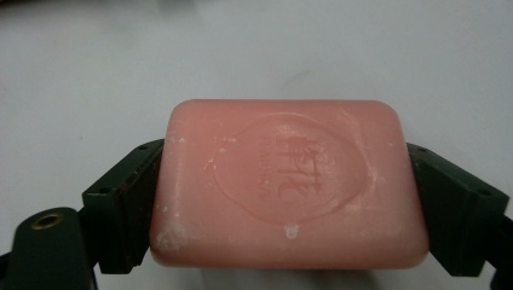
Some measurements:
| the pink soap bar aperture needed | 50 mm |
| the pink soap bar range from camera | 74 mm |
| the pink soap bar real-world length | 76 mm |
